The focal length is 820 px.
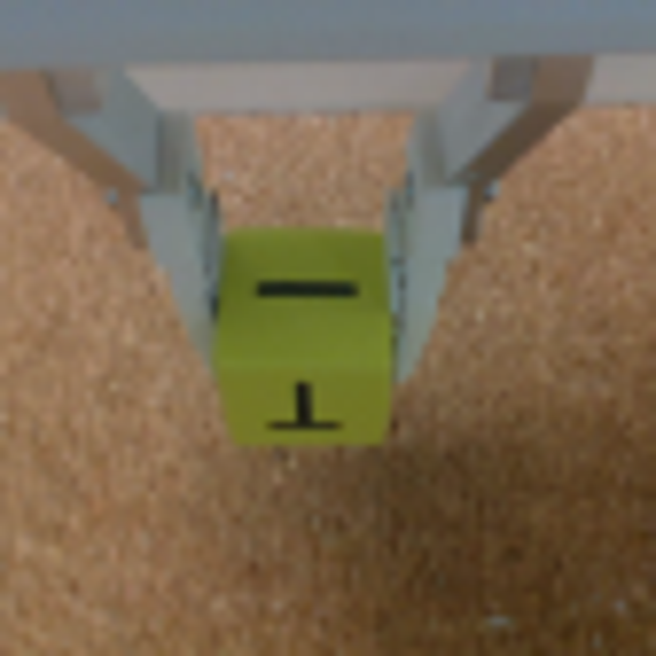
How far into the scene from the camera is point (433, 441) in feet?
0.825

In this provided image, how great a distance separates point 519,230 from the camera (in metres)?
0.298

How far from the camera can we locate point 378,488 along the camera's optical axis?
0.799 ft

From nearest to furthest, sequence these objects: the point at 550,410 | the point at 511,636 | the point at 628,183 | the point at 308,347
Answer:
the point at 308,347
the point at 511,636
the point at 550,410
the point at 628,183

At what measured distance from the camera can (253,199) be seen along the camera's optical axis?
312 millimetres

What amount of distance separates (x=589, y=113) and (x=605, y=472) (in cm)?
15.5

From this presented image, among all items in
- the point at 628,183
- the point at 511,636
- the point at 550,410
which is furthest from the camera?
the point at 628,183

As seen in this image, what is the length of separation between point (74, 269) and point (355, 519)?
13.8 centimetres

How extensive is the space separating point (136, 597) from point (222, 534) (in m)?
0.028

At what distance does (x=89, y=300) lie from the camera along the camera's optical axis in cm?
28.8

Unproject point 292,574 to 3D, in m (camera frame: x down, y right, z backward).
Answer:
(0.069, -0.012, -0.230)

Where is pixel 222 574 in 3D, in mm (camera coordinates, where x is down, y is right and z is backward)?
(69, -32, -231)

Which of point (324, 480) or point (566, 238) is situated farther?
point (566, 238)

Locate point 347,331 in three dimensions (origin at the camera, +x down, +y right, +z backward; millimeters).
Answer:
(1, 3, -178)

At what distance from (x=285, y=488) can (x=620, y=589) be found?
0.097 meters

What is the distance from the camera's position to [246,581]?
23.0cm

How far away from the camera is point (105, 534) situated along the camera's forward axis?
24.0 centimetres

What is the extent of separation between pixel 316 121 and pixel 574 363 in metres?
0.144

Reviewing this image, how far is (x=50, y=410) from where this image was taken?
263 mm

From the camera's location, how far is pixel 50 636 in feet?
0.731

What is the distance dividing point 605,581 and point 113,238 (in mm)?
202

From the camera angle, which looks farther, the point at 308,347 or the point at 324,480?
the point at 324,480
